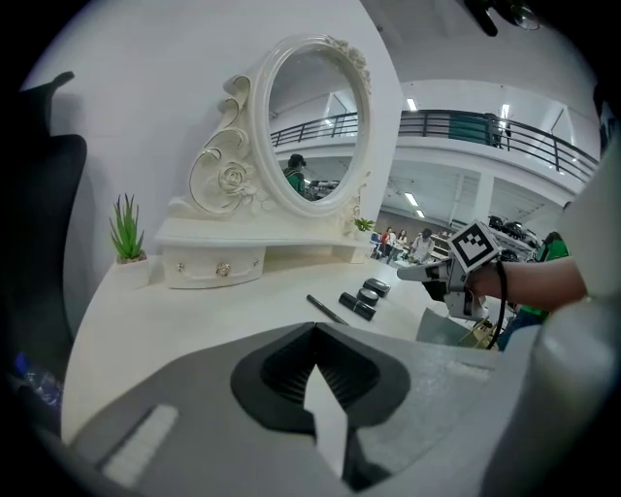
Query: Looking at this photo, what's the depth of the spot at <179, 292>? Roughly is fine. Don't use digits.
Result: seventeen centimetres
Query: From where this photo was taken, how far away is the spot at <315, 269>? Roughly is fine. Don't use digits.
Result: forty-two centimetres
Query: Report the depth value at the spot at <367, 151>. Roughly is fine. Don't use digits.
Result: fifty-four centimetres
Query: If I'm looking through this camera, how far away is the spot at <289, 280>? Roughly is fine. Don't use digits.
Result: thirty-two centimetres
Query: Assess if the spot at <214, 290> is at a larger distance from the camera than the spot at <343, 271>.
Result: no
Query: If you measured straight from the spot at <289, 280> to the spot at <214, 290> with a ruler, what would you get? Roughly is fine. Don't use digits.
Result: sixteen centimetres
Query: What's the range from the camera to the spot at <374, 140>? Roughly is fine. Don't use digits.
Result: fifty-six centimetres
